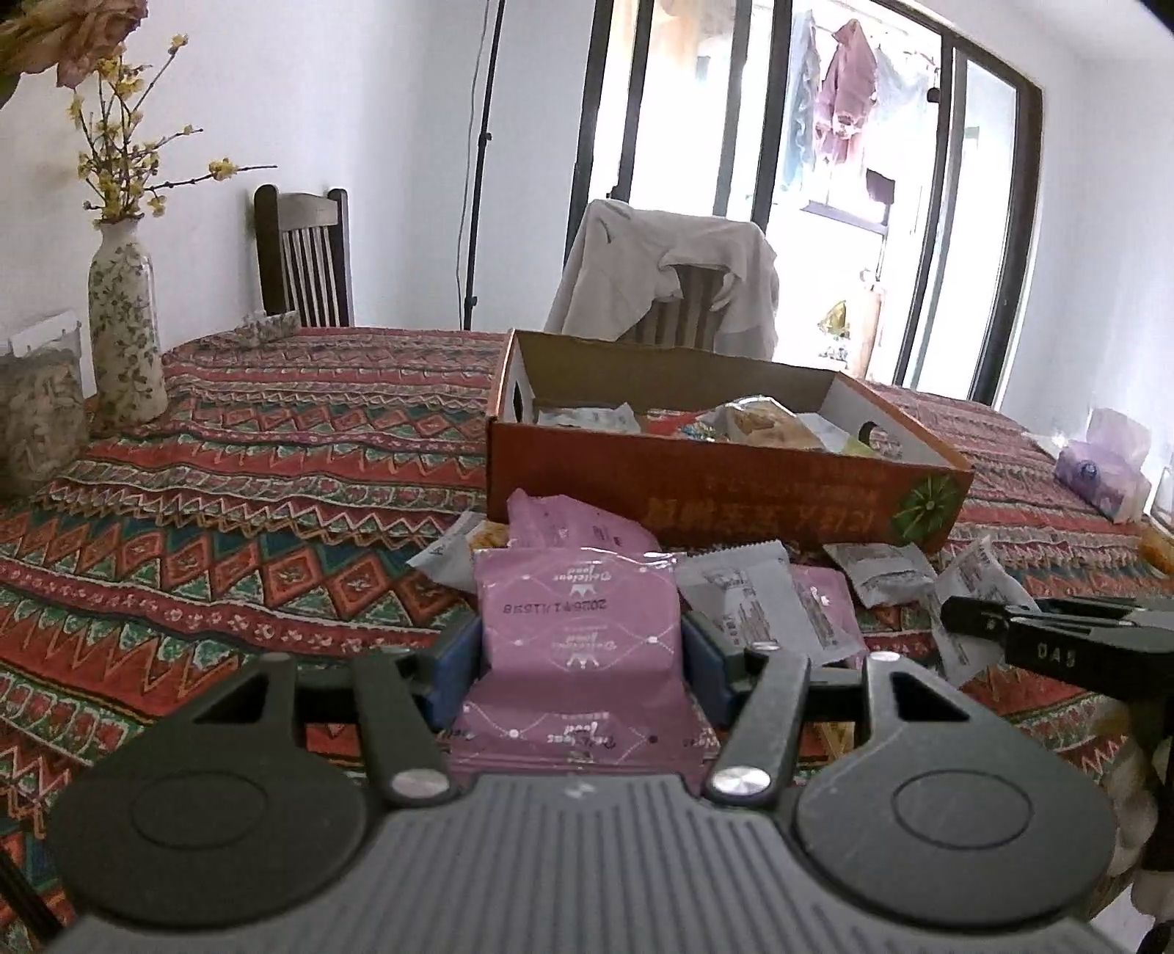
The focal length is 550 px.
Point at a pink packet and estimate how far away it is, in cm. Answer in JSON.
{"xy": [540, 521], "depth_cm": 25.8}
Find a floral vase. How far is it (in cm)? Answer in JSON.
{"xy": [124, 326], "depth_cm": 33.6}
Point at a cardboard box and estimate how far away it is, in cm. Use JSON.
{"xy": [695, 492], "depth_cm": 29.7}
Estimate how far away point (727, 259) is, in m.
1.202
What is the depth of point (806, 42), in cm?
190.4
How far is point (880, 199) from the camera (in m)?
3.086
